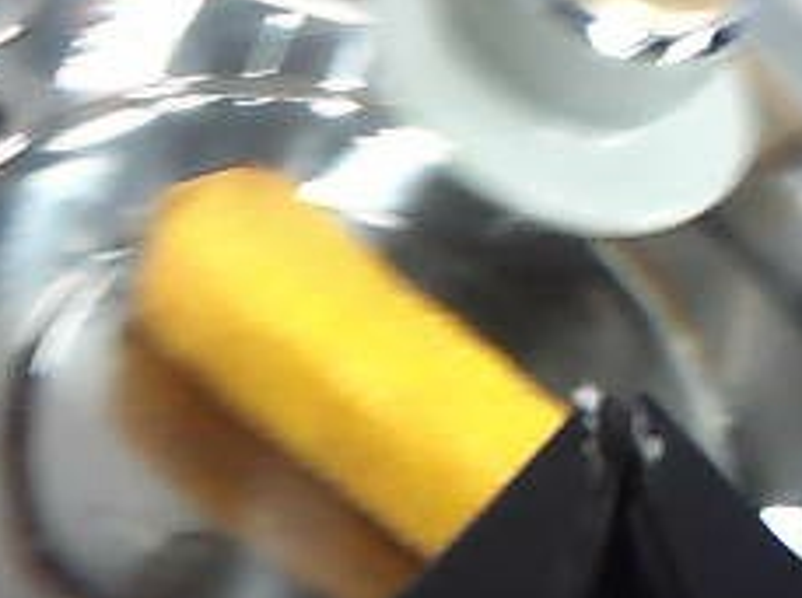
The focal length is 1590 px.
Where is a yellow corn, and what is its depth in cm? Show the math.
Pixel: (341, 351)
Edge pixels: (260, 439), (395, 273)
Size in pixels = √((395 − 260)² + (439 − 273)²) = 214 px
Real size ≈ 3.8 cm
Depth = focal length × real size ÷ size in pixels = 1590 × 3.8 ÷ 214 = 28.2 cm
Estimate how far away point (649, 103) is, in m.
0.249
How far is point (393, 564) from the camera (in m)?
0.287
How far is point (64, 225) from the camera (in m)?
0.306
